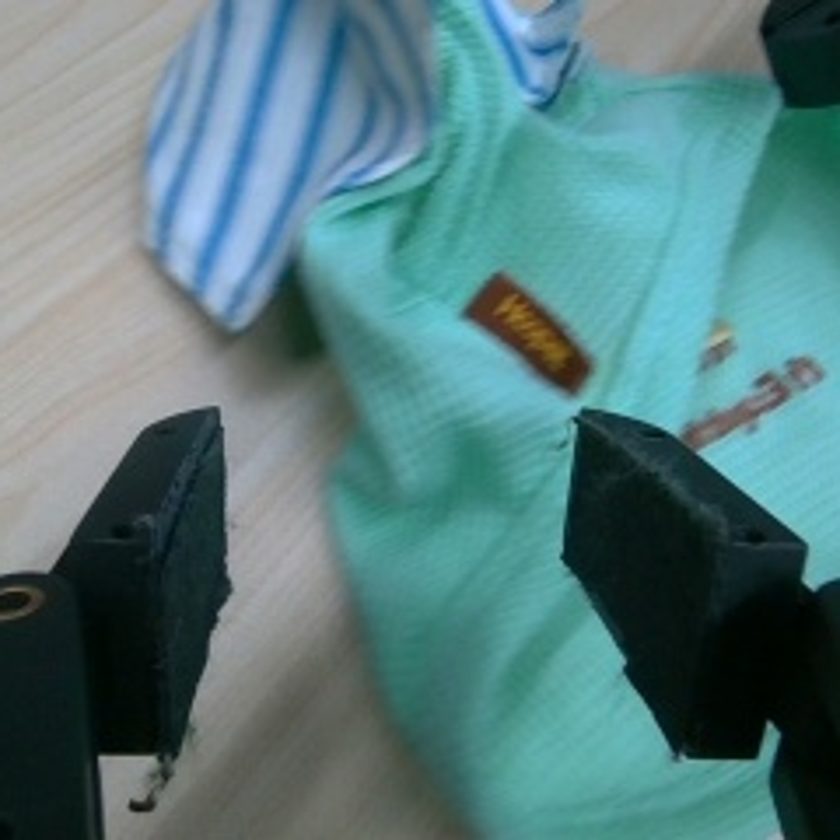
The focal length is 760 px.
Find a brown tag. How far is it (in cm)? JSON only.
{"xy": [505, 309], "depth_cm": 15.6}
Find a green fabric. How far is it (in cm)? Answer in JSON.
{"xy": [673, 204], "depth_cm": 16.1}
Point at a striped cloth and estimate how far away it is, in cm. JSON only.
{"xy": [292, 110], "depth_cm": 17.4}
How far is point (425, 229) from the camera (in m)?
0.165
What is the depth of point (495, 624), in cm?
12.9
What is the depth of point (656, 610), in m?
0.077
